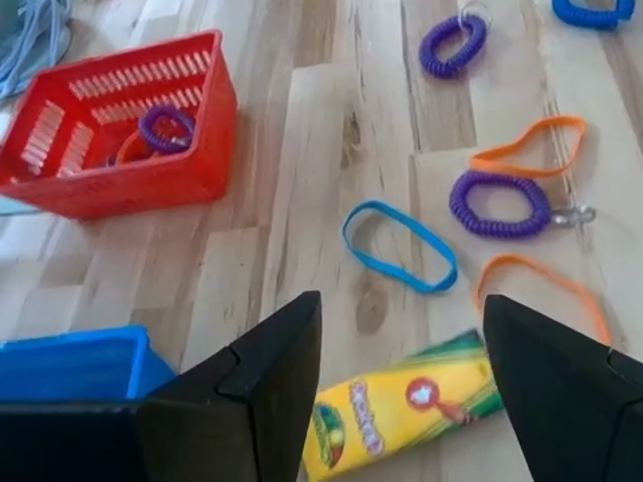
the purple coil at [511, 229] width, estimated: 5.4 centimetres
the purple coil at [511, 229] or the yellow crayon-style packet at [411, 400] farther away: the purple coil
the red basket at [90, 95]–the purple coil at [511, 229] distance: 32.8 centimetres
